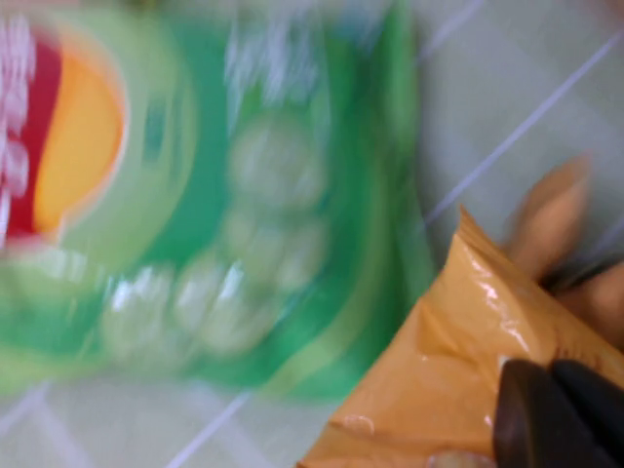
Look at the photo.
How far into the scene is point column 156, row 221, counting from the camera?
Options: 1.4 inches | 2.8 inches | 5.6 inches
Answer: 5.6 inches
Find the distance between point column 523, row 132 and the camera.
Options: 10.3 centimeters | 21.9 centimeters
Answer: 21.9 centimeters
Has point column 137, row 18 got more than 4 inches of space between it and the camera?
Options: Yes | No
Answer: Yes
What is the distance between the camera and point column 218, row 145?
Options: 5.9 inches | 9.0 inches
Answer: 5.9 inches
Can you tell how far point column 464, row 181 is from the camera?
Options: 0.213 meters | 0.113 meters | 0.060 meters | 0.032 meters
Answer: 0.213 meters
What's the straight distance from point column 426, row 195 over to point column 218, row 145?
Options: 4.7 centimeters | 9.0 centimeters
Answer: 9.0 centimeters
